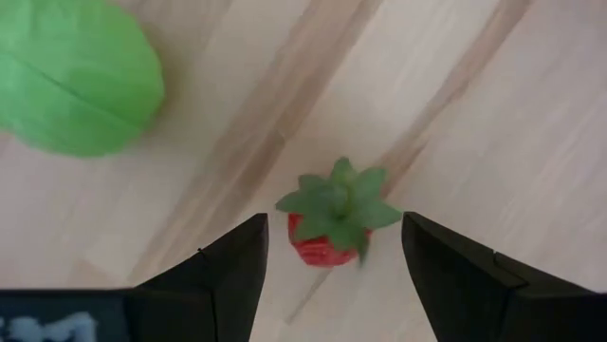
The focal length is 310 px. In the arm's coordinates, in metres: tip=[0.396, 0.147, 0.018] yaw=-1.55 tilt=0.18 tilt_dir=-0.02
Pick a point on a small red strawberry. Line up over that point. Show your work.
Small red strawberry: at (326, 228)
Going straight down, the gripper lands at: (330, 212)
Offset right in the picture: about -0.001 m
Offset up in the picture: about -0.006 m
Picture right, in the arm's axes = (cos(yaw), sin(yaw)) = (cos(-1.55), sin(-1.55)) = (0.021, -1.000)
Picture up, in the arm's axes = (-sin(yaw), cos(yaw)) = (1.000, 0.021)
Move = offset right * picture right + offset up * picture up = -0.001 * (0.021, -1.000) + (-0.006) * (1.000, 0.021) = (-0.006, 0.001) m
Goal = tip + move = (0.396, 0.147) + (-0.006, 0.001) = (0.390, 0.148) m
Distance to move = sqrt((-0.006)^2 + 0.001^2) = 0.006 m
Already lined up (within 0.02 m)? 0.006 < 0.02, so yes
